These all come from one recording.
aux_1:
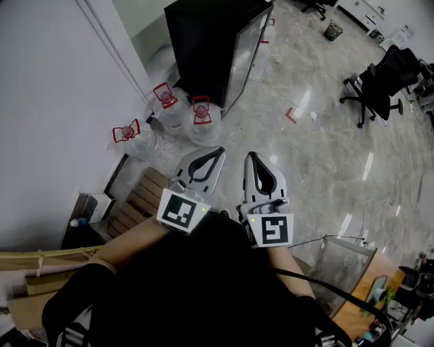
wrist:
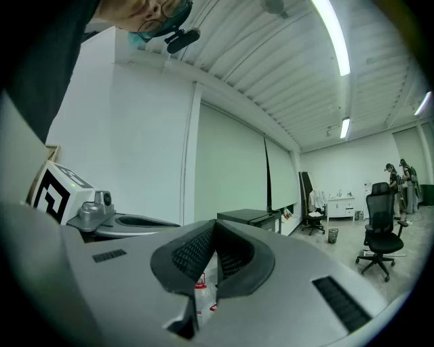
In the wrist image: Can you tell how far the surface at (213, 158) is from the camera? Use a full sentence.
The surface at (213, 158) has a depth from the camera of 4.7 feet.
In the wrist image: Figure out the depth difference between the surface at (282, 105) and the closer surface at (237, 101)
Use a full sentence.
The camera's distance to the surface at (282, 105) is greater than its distance to the surface at (237, 101) by 1.0 feet.
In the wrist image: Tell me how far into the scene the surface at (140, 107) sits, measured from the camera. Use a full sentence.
Along the camera's viewing axis, the surface at (140, 107) is 2.6 feet out.
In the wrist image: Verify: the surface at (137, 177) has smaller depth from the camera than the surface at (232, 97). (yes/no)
Yes
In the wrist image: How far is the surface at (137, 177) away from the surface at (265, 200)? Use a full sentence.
A string stretched from the surface at (137, 177) to the surface at (265, 200) would measure 7.3 feet.
